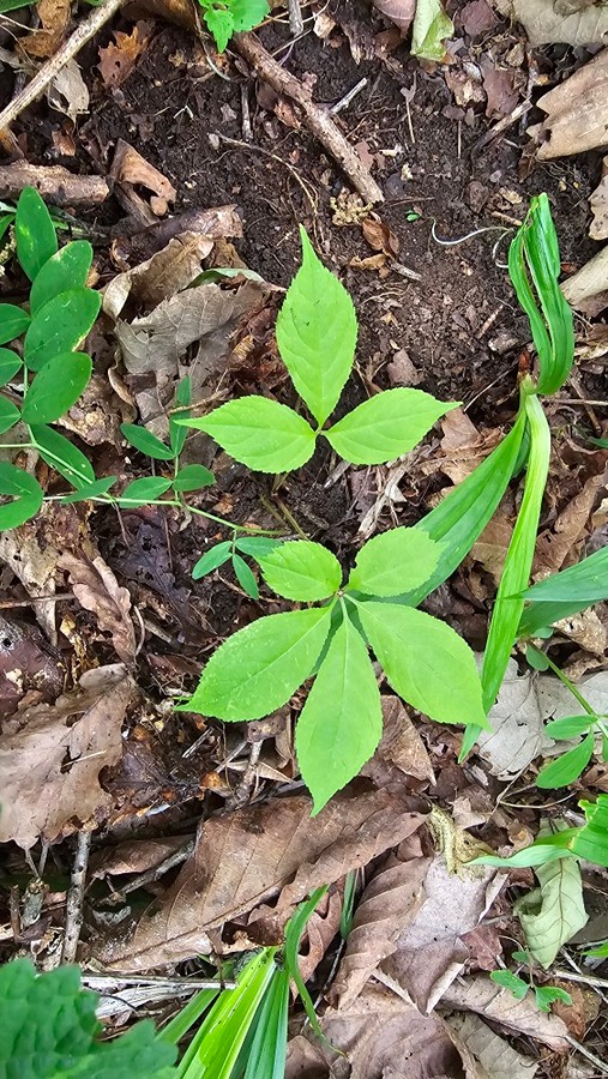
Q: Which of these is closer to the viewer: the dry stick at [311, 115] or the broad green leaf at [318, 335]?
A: It's the broad green leaf.
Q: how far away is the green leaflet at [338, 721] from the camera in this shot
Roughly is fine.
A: Somewhere near 24 cm.
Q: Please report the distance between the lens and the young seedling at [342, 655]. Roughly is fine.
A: It's roughly 25 cm from the lens.
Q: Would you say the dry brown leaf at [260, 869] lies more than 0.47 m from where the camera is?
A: nope
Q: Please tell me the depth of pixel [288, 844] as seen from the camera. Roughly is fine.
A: 34 cm.
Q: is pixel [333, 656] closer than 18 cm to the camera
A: nope
